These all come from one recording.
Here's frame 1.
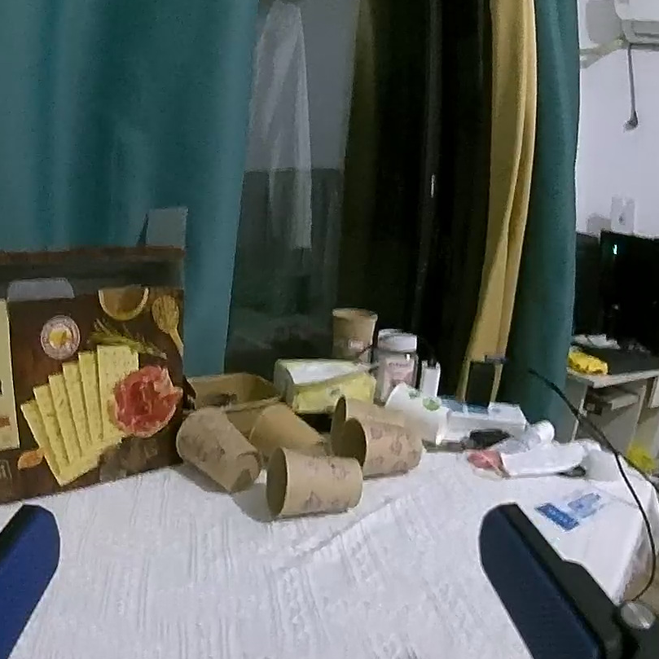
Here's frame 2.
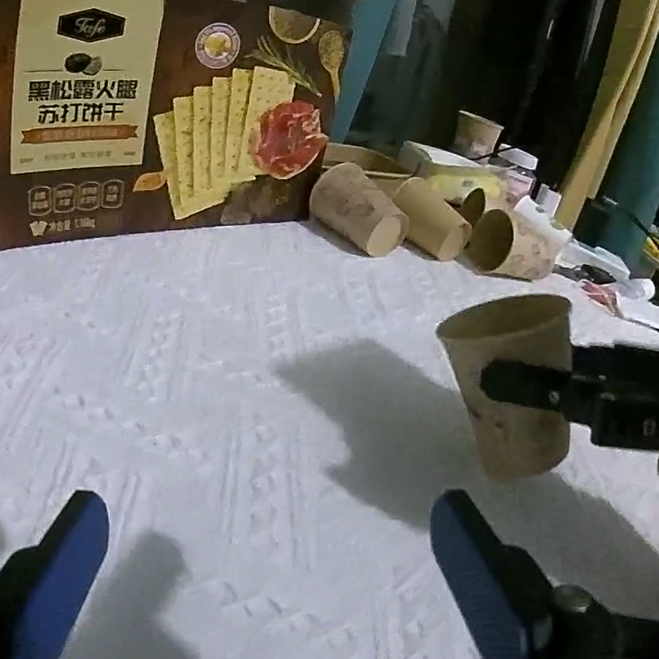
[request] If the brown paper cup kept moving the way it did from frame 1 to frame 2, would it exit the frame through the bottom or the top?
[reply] the top
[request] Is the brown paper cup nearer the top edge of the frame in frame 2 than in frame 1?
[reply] yes
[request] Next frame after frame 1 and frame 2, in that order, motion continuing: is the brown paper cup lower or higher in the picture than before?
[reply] higher
